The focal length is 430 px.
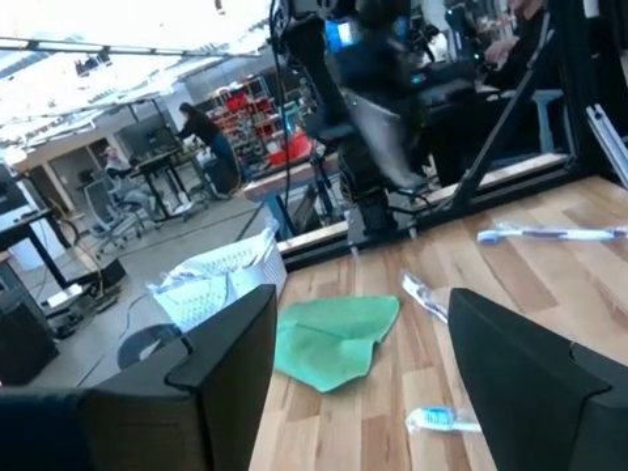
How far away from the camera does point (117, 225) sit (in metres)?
5.16

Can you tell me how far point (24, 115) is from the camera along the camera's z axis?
15.368 feet

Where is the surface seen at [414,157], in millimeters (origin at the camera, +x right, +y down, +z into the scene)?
(103, -80, 434)

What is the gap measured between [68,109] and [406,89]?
544.1 cm

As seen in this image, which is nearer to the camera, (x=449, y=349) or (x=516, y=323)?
(x=516, y=323)

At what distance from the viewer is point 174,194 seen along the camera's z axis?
5.43 m

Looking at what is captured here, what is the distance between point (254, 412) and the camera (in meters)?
0.08

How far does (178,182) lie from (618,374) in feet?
18.59

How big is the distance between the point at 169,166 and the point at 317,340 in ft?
17.34

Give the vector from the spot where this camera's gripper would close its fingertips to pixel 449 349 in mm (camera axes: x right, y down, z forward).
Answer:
(128, 100, 327)

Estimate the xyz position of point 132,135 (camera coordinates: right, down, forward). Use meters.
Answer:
(-2.177, -1.205, 5.169)

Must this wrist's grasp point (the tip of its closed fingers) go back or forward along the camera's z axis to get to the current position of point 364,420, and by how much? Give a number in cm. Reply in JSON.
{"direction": "forward", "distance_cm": 28.7}

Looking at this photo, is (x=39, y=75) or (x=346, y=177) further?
(x=39, y=75)

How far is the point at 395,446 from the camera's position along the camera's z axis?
13.95 inches

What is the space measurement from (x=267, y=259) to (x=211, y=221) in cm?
436.8

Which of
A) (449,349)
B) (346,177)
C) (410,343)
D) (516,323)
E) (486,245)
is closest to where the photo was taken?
(516,323)

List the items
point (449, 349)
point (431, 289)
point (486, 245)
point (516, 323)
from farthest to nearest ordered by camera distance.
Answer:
point (486, 245)
point (431, 289)
point (449, 349)
point (516, 323)

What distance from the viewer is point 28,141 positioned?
4.75 metres

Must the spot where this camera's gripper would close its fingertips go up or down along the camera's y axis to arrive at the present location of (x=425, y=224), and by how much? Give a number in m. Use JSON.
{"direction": "up", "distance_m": 0.039}

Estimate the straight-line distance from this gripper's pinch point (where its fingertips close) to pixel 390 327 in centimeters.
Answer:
42.2

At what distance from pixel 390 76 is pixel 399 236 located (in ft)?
1.20

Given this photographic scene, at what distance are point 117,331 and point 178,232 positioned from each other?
2.02 metres

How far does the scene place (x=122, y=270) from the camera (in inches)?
165.89

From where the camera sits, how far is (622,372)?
62mm

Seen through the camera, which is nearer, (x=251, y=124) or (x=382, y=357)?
(x=382, y=357)

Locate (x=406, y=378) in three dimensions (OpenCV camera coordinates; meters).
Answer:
(0.094, 0.145, 0.423)

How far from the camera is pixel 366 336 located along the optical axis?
50.9 centimetres
